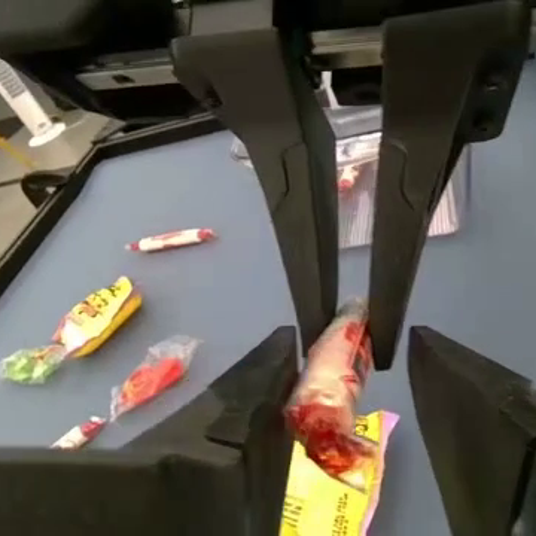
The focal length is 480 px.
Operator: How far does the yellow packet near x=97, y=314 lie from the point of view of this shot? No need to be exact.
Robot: around 0.38 m
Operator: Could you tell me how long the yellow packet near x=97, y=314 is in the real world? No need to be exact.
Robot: around 0.07 m
